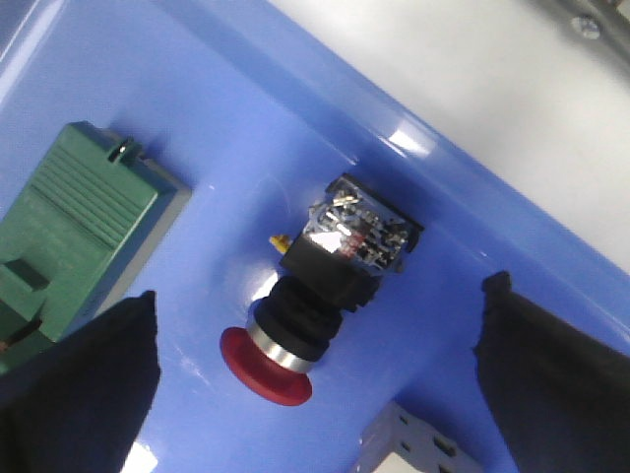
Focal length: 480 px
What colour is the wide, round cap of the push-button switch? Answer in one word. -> Red
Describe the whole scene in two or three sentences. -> A push-button switch with a black body and a wide round cap lies on its side in a blue tray. A green ribbed plastic part is at the left, and part of a pale grey object shows at the bottom. Two dark, blurry gripper fingers reach in from the lower corners.
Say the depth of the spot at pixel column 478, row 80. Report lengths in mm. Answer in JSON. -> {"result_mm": 182}
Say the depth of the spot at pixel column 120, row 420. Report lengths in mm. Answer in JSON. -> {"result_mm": 90}
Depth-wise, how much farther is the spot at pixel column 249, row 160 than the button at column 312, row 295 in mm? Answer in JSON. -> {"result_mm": 27}
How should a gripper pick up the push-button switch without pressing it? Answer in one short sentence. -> Grip it across the sides of its black body and avoid pushing on the cap.
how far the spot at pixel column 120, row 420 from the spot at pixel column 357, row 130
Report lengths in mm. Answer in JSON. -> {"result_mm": 113}
